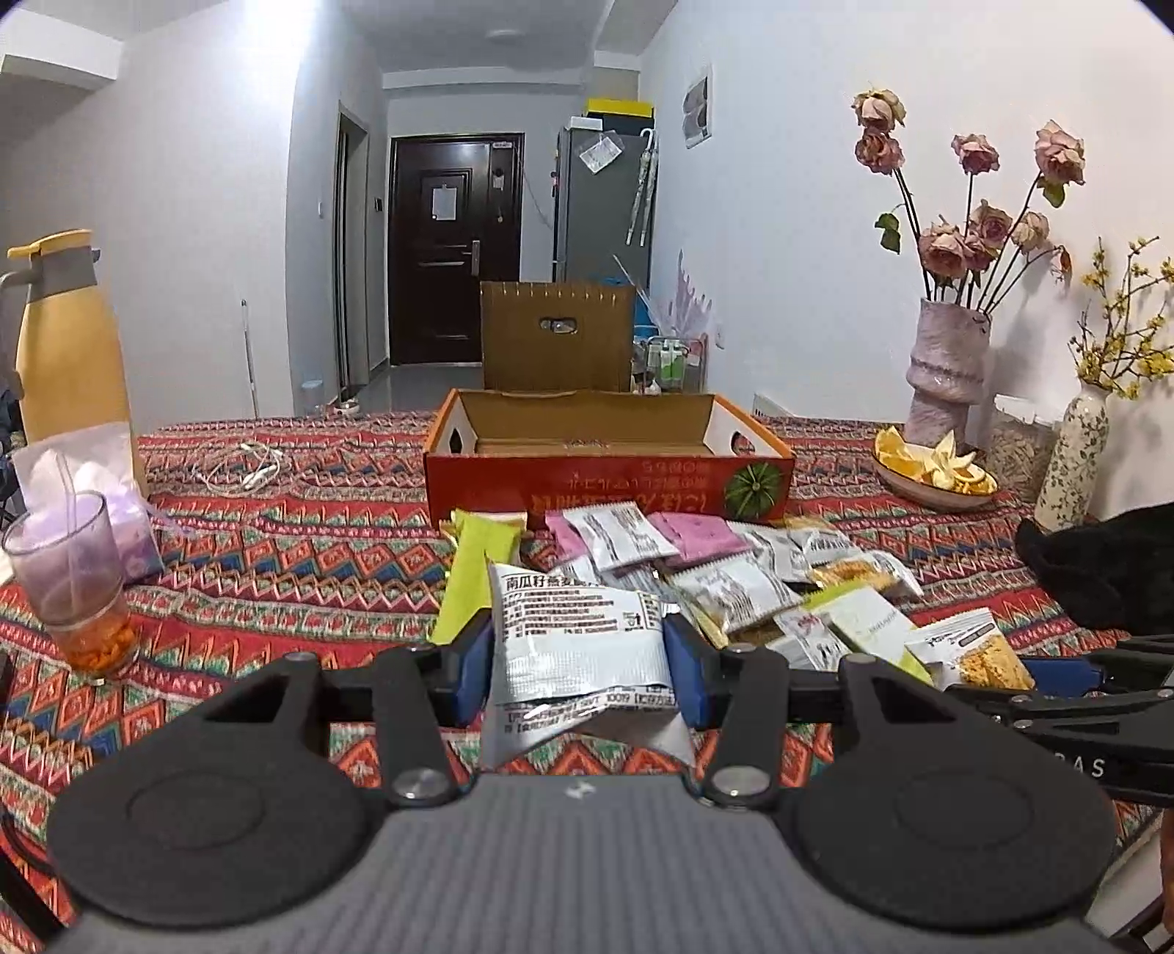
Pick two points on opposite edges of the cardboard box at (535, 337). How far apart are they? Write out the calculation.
Actual size ≈ 37.5 cm
Endpoints: (482, 337), (632, 337)
Size in pixels = 632 − 482 = 150 px
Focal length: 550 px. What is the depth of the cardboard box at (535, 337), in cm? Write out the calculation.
Depth = focal length × actual size / size in pixels = 550 × 37.5 / 150 = 137.5 cm
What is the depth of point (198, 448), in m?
0.62
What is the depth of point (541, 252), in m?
4.49
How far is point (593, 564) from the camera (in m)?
0.38
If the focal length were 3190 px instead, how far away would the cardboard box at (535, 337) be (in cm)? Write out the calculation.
Depth = focal length × actual size / size in pixels = 3190 × 37.5 / 150 = 797.5 cm
